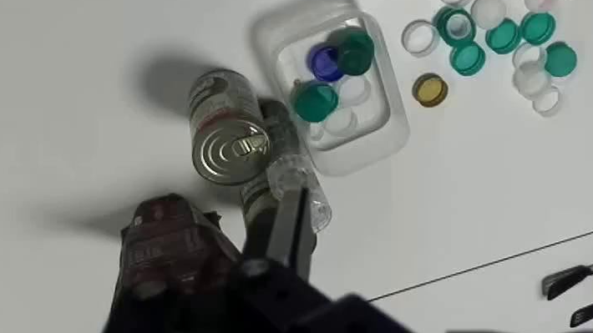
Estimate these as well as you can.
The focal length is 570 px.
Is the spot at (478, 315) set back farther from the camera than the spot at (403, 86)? Yes
